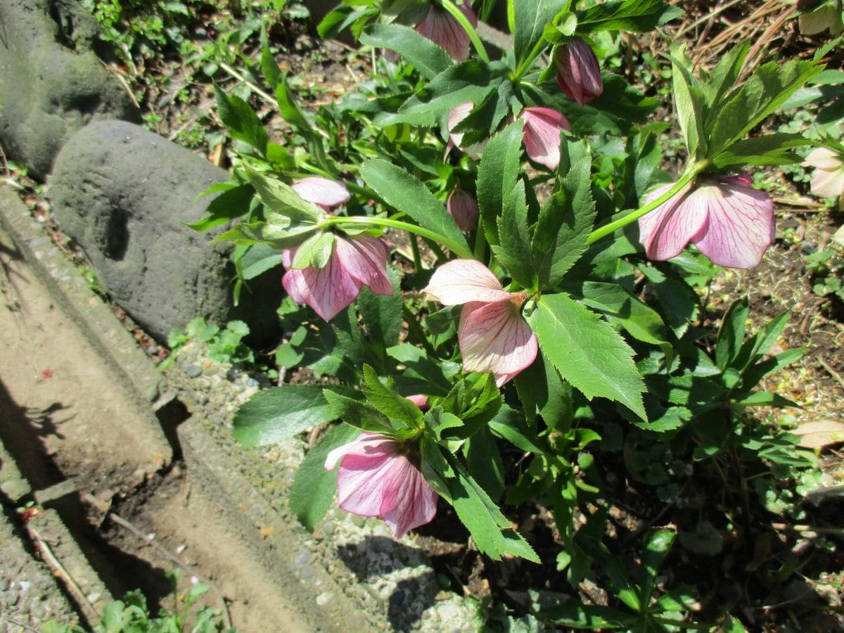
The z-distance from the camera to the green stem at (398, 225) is three hundred eighty-six millimetres.
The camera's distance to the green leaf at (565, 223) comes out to three hundred sixty-seven millimetres.
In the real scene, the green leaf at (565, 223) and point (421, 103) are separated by one hundred six millimetres, point to point.
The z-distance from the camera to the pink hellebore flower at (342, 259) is three hundred eighty-one millimetres.
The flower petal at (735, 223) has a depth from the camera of three hundred fifty-one millimetres.
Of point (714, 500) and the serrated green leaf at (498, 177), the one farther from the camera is point (714, 500).
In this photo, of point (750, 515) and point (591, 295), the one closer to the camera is point (591, 295).
